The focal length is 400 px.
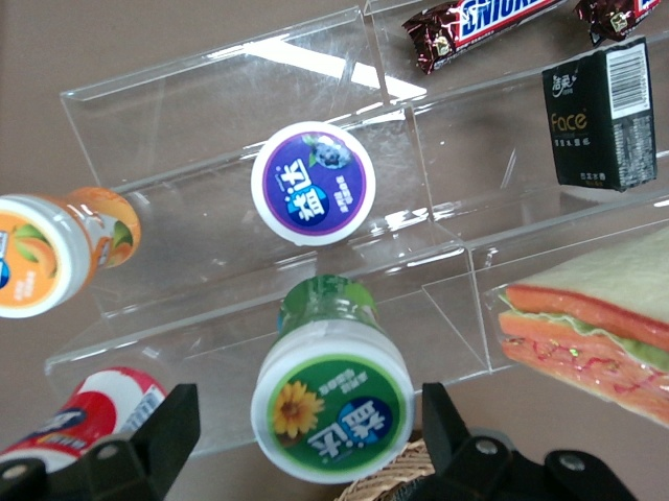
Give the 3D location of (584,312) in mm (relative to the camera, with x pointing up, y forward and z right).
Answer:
(-26, 170, 104)

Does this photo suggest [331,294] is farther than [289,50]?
No

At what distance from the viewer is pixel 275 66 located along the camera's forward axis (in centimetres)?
32.2

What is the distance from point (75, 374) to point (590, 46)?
43.7 centimetres

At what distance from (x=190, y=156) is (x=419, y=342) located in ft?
0.780

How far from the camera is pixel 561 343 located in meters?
0.185

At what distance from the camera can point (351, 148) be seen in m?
0.175

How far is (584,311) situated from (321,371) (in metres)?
0.118

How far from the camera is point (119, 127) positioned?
12.81 inches

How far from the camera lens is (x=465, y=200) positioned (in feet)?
1.157

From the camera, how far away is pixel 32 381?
366 mm

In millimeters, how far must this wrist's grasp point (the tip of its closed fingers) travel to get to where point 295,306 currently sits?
44

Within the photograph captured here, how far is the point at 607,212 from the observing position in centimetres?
24.3

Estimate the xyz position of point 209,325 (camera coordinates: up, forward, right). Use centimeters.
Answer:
(-4.0, 21.6, -7.0)

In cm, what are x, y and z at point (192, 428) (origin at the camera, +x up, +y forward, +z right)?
(-6.0, 13.4, -4.9)

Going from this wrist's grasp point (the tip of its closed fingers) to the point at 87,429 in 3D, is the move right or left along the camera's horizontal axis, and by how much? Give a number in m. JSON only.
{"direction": "left", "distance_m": 0.094}

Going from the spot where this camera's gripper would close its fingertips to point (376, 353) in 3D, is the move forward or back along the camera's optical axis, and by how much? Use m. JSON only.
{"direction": "back", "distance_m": 0.025}

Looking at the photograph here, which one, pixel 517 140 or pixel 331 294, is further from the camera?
pixel 517 140

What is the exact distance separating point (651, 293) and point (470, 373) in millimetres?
103

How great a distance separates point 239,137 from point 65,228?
0.179 m

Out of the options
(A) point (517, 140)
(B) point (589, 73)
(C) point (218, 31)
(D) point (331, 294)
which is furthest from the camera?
(A) point (517, 140)

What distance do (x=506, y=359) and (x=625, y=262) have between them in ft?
0.259

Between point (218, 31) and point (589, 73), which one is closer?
point (589, 73)

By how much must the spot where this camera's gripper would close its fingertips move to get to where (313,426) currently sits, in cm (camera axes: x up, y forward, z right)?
(-0.5, -2.2, 0.1)

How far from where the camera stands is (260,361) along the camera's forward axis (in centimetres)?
22.3

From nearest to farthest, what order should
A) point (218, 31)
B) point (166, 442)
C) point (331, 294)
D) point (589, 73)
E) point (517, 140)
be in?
point (166, 442)
point (331, 294)
point (589, 73)
point (218, 31)
point (517, 140)

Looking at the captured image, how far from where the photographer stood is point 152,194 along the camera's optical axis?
337 millimetres
